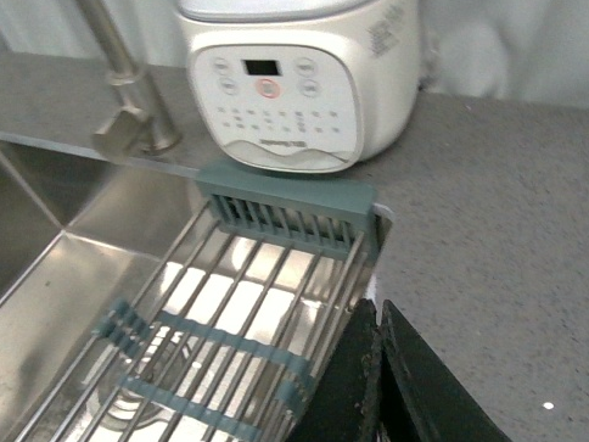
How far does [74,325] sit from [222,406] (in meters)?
0.325

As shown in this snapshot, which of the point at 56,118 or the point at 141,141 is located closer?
the point at 141,141

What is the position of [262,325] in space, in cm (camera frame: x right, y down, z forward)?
(-3.1, 10.2, 47.5)

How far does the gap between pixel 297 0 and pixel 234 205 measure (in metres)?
0.239

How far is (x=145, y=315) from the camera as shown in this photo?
0.500 m

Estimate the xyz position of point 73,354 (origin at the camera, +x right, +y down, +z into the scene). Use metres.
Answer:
(-0.277, 0.169, 0.623)

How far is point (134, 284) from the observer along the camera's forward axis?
681 mm

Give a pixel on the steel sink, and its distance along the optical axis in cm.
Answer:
(9, 245), 72.0 cm

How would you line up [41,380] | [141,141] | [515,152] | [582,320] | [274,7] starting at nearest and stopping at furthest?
[582,320]
[274,7]
[515,152]
[141,141]
[41,380]

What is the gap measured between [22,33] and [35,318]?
444mm

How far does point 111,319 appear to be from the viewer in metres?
0.433

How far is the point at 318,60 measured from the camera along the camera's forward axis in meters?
0.365

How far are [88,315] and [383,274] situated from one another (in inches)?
17.68

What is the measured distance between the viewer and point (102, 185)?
64.6cm

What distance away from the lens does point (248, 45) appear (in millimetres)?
373

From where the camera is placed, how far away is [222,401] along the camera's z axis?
426 mm

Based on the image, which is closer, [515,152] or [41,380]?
[515,152]

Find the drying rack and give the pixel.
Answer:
(239,330)

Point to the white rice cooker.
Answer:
[295, 62]

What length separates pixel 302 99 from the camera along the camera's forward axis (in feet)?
1.298
